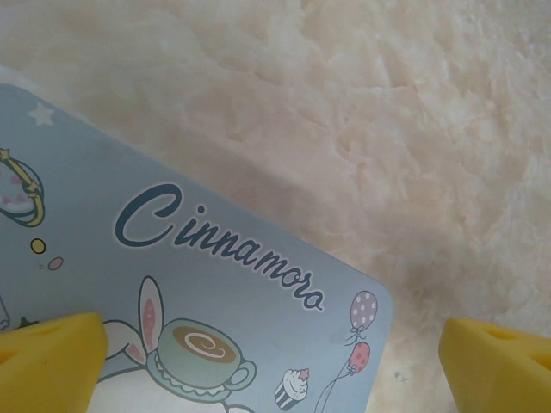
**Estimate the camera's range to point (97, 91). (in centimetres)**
Approx. 16.5 centimetres.

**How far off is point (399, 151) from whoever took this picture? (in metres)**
Approx. 0.273 metres.

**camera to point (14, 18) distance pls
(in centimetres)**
Approx. 14.9 centimetres.

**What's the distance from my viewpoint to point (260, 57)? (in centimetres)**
Approx. 21.1 centimetres.

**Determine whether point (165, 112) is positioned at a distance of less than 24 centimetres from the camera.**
Yes.

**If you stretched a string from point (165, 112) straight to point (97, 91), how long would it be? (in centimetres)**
Approx. 3.3 centimetres.

